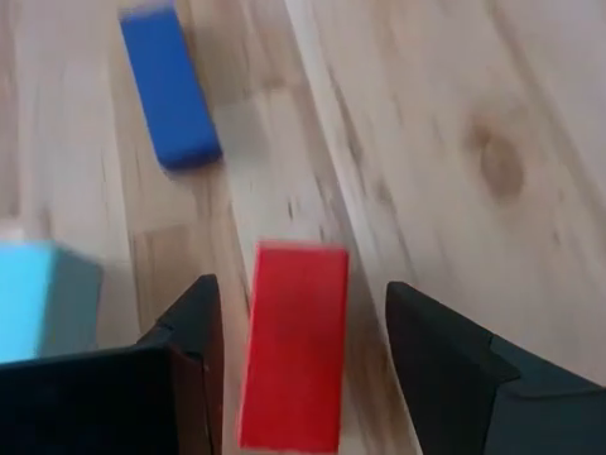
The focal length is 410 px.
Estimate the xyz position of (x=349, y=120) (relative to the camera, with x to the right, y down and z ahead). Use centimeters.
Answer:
(1.9, -4.4, 17.1)

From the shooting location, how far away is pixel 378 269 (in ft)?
0.499

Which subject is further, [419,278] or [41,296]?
[419,278]

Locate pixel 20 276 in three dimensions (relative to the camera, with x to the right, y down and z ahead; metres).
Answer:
(-0.090, 0.016, 0.129)

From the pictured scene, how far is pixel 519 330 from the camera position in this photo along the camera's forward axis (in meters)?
0.143

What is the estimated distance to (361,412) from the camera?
138mm

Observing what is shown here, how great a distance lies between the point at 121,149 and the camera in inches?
6.81

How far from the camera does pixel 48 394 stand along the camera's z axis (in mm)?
40

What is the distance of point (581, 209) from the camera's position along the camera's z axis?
0.154 m

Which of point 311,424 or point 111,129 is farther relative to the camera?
point 111,129

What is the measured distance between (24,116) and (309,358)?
0.166 m

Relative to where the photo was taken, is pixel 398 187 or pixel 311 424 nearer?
pixel 311 424

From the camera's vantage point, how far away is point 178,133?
16.0cm

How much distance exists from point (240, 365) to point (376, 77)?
0.129 meters

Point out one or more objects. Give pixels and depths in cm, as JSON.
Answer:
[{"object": "blue block", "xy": [167, 82], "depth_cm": 16.7}, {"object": "teal block", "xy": [20, 303], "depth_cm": 12.6}, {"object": "red block", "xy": [297, 367], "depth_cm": 11.6}]

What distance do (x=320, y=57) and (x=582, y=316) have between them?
0.145 meters

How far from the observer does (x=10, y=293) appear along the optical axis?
0.127 meters

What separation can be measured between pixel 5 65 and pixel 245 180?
132 millimetres
